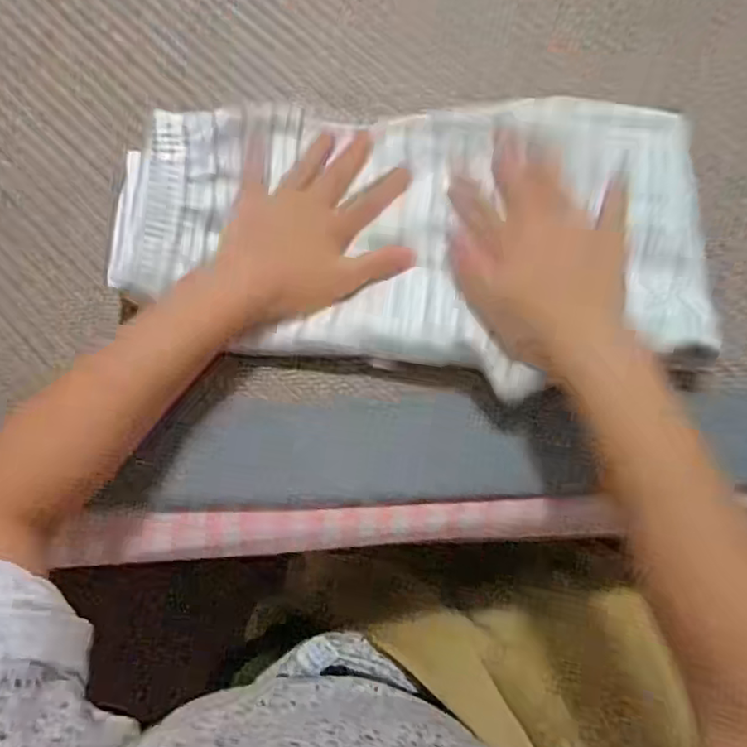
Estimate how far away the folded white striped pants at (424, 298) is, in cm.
35.3
